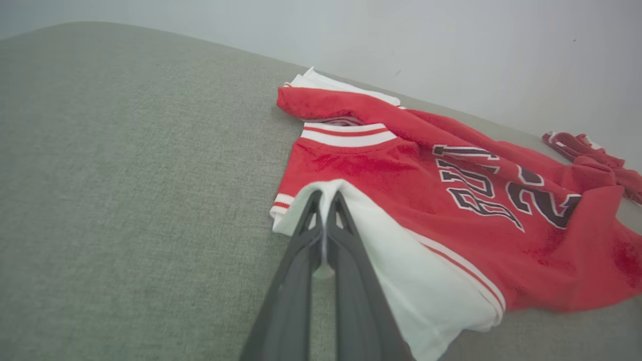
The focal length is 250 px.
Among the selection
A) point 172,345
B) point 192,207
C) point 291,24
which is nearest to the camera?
point 172,345

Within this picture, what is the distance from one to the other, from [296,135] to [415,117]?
4.49 inches

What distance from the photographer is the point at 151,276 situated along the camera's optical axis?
0.126m

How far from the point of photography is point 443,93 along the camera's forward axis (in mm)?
640

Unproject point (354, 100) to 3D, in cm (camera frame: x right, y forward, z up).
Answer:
(3.1, 23.1, 8.6)

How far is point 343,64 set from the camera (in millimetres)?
577

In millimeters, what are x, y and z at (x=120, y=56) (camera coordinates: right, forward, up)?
(-222, 254, 148)

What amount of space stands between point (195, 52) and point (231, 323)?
0.325 metres

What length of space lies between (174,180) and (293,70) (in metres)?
0.249

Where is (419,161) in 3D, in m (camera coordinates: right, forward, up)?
(0.090, 0.228, 0.028)

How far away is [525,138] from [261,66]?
51.4 centimetres

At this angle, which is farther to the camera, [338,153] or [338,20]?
[338,20]

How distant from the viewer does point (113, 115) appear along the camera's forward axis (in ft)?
0.613

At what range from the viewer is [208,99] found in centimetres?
23.0

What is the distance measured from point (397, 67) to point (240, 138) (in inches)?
20.82

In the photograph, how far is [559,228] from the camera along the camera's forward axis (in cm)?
22.0

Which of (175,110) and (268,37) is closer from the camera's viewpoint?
(175,110)

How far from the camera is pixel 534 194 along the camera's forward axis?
237 millimetres

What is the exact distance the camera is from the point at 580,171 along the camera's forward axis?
0.260 m

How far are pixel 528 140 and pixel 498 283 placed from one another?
45.5 centimetres

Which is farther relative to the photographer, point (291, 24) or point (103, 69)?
point (291, 24)

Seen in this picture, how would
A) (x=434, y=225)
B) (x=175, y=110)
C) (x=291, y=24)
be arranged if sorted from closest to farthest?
(x=434, y=225) < (x=175, y=110) < (x=291, y=24)

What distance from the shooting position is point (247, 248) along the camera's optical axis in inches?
5.86
